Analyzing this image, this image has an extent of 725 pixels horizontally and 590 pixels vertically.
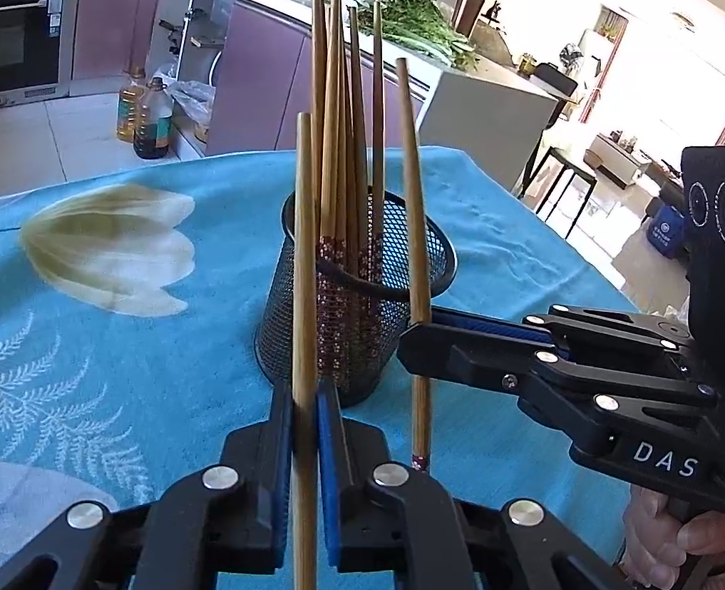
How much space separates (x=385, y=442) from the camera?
9.9 centimetres

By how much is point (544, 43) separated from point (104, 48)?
5.081m

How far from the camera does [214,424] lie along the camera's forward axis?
0.210 metres

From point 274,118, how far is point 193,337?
1.040 meters

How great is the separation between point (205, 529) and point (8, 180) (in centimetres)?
180.4

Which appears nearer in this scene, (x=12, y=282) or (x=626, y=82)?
(x=12, y=282)

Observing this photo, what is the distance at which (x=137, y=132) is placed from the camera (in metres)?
1.545

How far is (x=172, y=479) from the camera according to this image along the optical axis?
0.592 feet

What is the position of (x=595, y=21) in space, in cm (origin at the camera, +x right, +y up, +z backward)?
(350.3, 378.2, -472.1)

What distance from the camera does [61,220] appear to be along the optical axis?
0.244m

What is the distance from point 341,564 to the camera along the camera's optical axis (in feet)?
0.224

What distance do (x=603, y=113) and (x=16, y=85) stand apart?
6.285 m

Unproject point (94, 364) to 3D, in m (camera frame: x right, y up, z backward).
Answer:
(-0.143, -0.039, -0.203)

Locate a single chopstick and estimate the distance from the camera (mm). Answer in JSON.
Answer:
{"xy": [304, 318], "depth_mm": 124}

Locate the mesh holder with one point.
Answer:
(354, 304)

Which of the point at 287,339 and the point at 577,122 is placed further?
the point at 577,122

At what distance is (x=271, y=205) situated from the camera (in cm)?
35.3

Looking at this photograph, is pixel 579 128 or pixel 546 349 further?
pixel 579 128

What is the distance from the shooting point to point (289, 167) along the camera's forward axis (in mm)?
393
